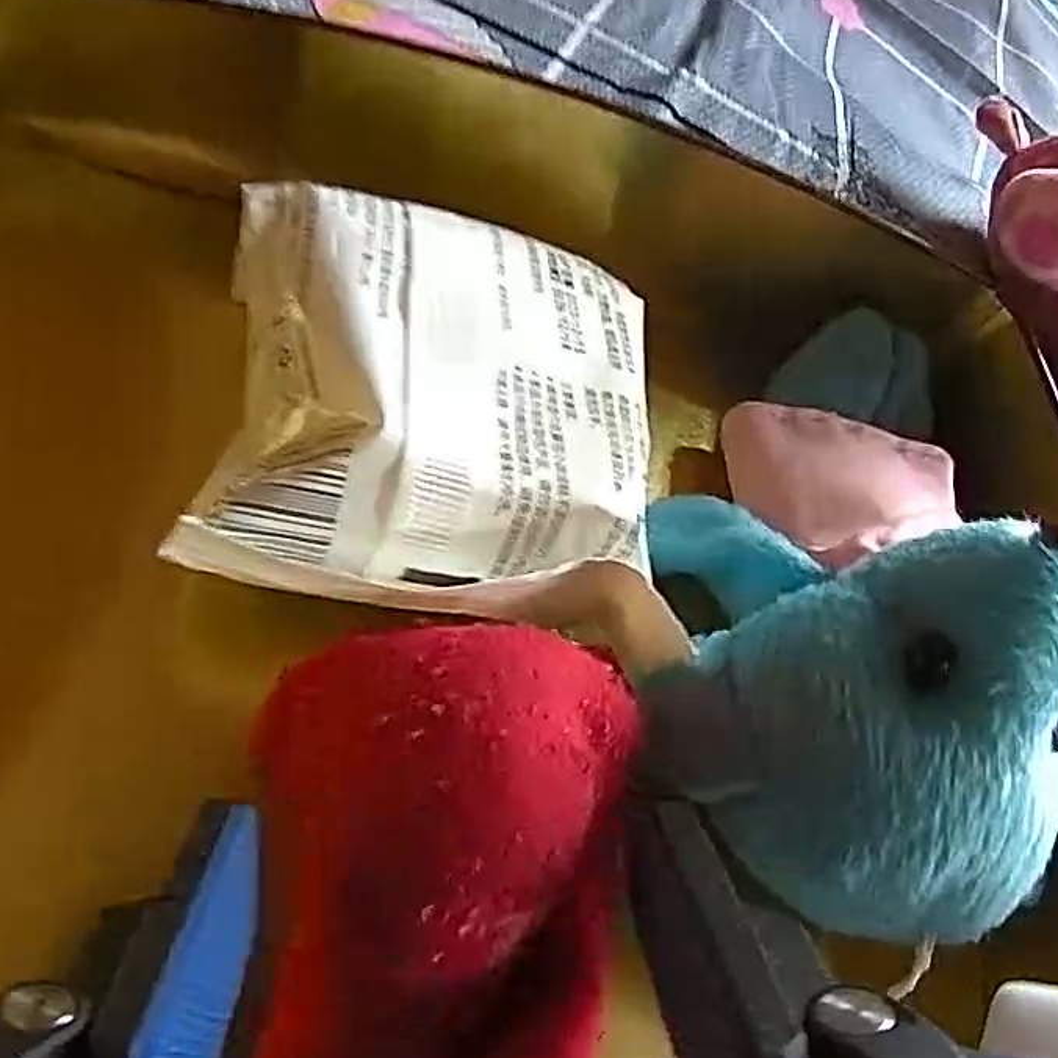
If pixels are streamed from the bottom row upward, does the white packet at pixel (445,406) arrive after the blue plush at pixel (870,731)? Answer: yes
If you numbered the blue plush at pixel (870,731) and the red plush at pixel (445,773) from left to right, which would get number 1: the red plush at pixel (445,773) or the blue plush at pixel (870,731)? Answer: the red plush
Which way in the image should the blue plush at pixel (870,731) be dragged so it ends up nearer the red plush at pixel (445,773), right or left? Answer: left
